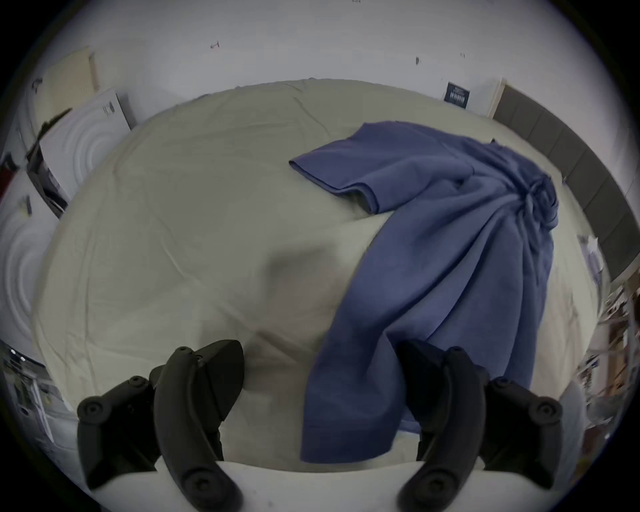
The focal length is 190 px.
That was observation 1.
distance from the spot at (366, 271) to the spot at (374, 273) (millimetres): 7
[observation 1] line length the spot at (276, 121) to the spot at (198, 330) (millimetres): 299
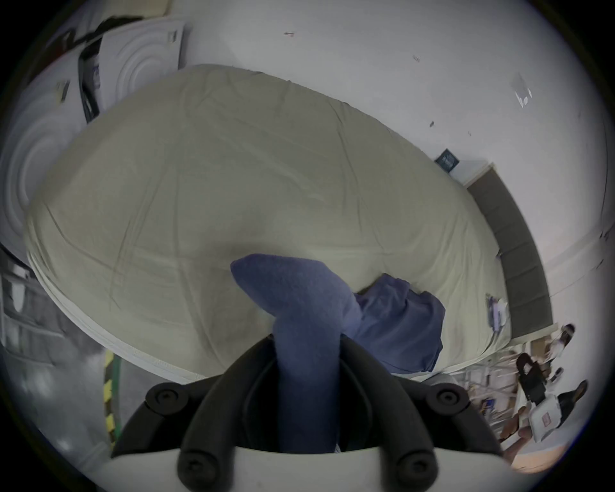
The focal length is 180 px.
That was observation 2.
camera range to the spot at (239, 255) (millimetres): 249
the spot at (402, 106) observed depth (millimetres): 760
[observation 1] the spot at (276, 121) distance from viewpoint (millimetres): 246
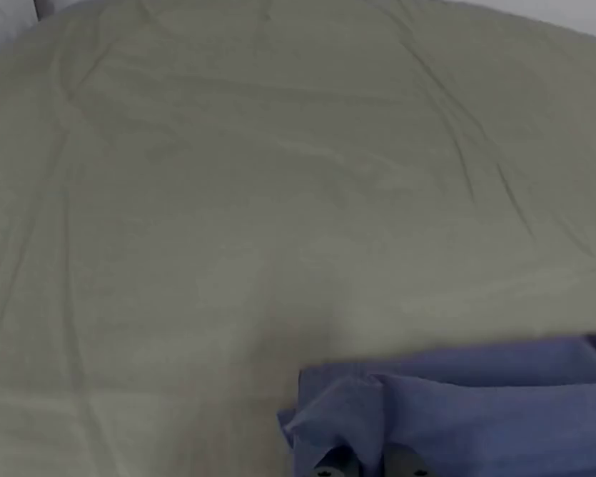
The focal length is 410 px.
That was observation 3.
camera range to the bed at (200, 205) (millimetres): 290
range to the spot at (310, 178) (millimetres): 307
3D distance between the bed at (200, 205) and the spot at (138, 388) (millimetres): 138
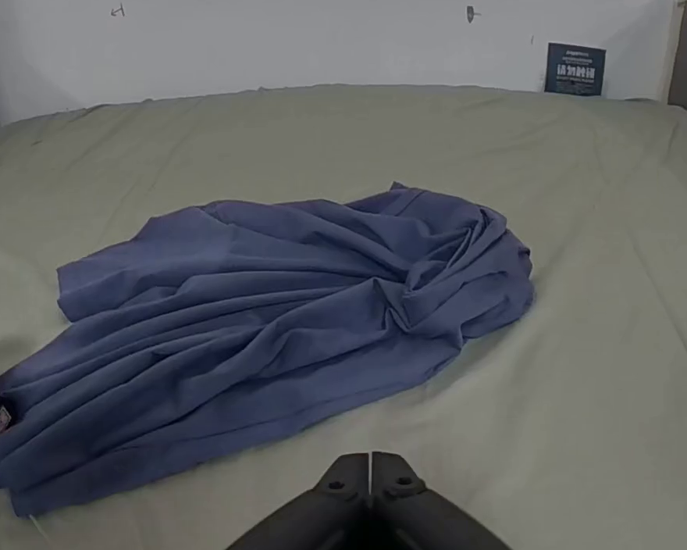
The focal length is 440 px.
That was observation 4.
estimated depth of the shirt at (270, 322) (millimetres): 326
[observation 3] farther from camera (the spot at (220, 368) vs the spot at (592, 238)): spot at (592, 238)
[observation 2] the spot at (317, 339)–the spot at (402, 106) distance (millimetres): 1223
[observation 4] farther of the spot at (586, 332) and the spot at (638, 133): spot at (638, 133)
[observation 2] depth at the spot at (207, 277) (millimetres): 220
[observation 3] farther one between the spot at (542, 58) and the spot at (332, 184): spot at (542, 58)
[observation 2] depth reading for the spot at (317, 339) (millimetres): 81
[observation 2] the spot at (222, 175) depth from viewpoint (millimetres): 290
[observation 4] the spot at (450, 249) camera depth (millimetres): 361
